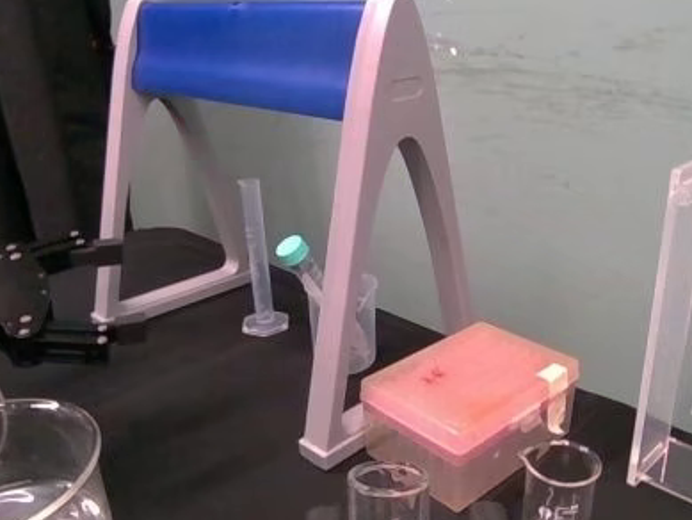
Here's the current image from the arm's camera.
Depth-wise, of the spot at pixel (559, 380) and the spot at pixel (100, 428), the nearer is the spot at pixel (559, 380).
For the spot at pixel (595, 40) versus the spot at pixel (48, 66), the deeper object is the spot at pixel (48, 66).
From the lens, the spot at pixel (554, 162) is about 30 in away.
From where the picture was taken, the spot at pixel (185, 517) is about 16 in away.
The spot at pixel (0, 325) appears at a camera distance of 16 in.
